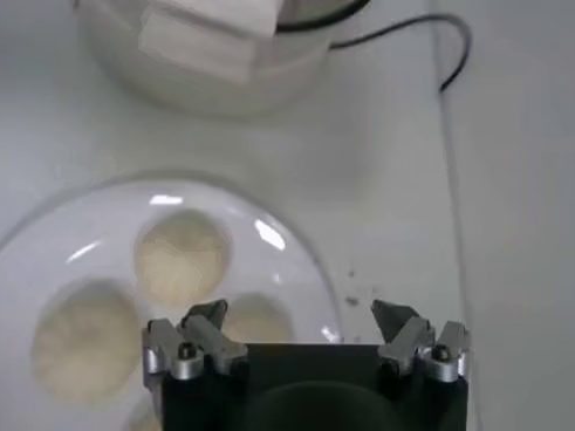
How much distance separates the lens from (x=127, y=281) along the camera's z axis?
333 mm

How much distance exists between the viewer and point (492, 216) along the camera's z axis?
17.93 inches

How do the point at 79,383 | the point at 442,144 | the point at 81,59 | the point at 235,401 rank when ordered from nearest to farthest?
the point at 235,401
the point at 79,383
the point at 81,59
the point at 442,144

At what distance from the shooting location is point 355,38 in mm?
461

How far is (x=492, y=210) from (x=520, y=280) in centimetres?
8.9

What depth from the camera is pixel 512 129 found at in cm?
45.8

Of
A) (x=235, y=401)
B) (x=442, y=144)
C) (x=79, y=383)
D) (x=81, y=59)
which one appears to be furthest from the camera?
(x=442, y=144)

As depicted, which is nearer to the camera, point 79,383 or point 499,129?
point 79,383

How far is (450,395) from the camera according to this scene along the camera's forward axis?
13.8 centimetres

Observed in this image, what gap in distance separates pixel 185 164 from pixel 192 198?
0.123 ft

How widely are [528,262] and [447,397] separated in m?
0.336

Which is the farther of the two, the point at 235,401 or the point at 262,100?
the point at 262,100

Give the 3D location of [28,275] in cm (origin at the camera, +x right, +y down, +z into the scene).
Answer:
(-21.0, 4.9, 30.5)

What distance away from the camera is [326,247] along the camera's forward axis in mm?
392

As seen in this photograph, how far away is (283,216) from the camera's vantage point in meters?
0.386

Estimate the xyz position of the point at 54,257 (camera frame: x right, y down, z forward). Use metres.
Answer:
(-0.194, 0.035, 0.315)

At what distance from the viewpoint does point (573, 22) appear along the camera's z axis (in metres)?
0.412

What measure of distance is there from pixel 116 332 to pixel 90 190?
4.92 inches

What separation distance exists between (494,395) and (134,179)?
1.410 feet

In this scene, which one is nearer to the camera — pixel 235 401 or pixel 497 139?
pixel 235 401

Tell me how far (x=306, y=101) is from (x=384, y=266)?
19.8 centimetres

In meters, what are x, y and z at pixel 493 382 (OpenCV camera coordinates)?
(0.221, 0.179, 0.410)

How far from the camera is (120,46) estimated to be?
38.0 centimetres
